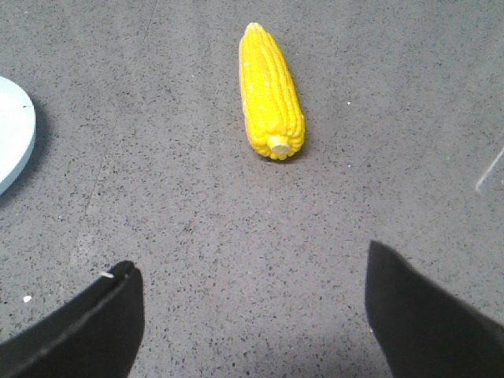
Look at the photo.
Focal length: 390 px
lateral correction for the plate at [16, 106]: left: 0.22 m
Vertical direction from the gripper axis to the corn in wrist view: up
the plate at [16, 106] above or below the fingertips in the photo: above
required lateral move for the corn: right
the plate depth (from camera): 0.37 m
